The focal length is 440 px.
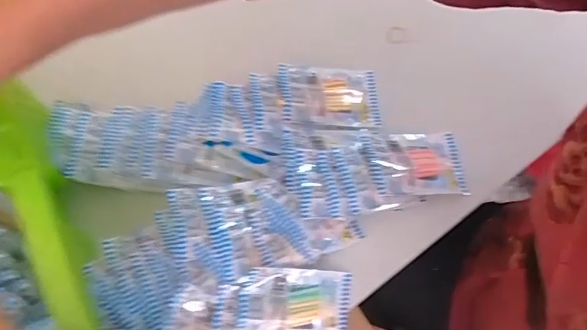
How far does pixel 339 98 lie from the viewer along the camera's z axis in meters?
0.458

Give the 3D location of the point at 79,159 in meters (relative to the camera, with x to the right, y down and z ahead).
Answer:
(-0.200, -0.006, 0.416)

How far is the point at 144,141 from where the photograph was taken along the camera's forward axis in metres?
0.420

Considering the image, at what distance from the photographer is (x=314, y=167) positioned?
40.8 centimetres

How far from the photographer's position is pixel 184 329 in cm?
35.4

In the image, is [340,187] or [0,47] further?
[340,187]

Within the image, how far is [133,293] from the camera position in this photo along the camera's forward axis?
35.6cm

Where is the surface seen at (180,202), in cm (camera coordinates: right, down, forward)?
(-9.9, 3.3, 39.0)

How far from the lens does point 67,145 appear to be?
42.1cm

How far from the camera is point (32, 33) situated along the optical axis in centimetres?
23.4

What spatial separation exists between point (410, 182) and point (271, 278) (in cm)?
15.7

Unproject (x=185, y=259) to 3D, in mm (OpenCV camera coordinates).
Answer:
(-90, 79, 369)

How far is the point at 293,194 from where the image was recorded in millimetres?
404

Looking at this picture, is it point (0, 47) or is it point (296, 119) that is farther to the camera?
point (296, 119)

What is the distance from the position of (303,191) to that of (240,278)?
94 millimetres

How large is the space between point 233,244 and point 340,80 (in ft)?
0.675

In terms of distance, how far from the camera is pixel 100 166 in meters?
0.415

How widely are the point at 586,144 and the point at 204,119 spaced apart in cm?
30.4

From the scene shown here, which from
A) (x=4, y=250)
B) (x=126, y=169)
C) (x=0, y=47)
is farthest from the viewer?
(x=126, y=169)

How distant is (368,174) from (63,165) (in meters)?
0.284

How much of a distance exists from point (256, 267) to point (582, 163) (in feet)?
0.825

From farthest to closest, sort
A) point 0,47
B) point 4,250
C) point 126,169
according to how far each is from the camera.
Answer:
point 126,169, point 4,250, point 0,47

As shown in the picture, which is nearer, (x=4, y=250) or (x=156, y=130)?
(x=4, y=250)
